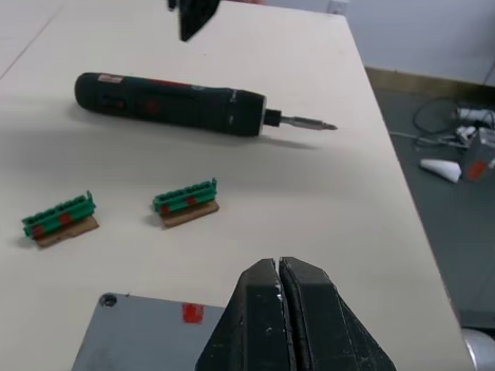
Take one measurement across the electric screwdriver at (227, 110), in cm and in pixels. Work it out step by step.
True size ≈ 21.9 cm
Edges: (75, 86), (336, 128)
Size in pixels = √((336 − 75)² + (128 − 86)²) = 264 px
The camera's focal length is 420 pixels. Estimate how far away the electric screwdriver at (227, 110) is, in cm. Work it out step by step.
Distance = focal length × true size ÷ size in pixels = 420 × 21.9 ÷ 264 = 34.8 cm
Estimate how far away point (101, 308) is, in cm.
16.9
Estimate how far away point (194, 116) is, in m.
0.341
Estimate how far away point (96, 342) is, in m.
0.158
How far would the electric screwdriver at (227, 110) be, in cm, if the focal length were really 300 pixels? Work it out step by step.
Distance = focal length × true size ÷ size in pixels = 300 × 21.9 ÷ 264 = 24.9 cm
